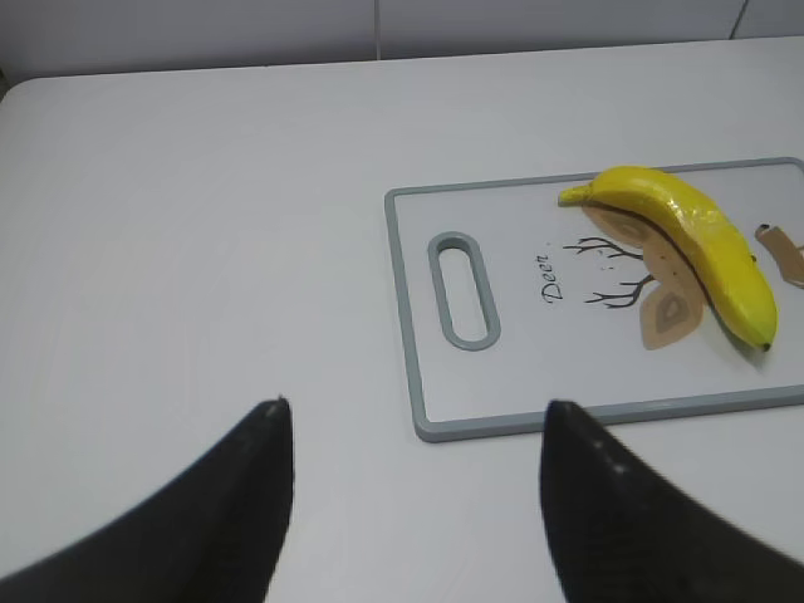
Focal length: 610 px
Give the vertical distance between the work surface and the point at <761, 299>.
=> About 1.2 inches
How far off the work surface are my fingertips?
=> About 9.1 inches
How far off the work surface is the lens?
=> About 13.5 inches
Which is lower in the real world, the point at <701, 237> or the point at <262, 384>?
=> The point at <262, 384>
